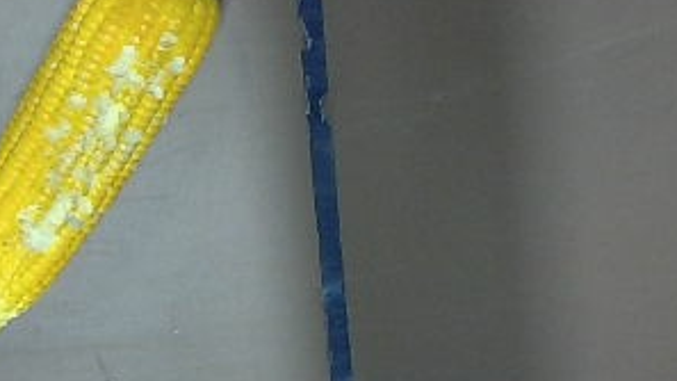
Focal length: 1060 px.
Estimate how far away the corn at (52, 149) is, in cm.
40.1
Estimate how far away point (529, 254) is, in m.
0.463
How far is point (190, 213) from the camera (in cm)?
44.8
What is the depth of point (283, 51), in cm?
43.0
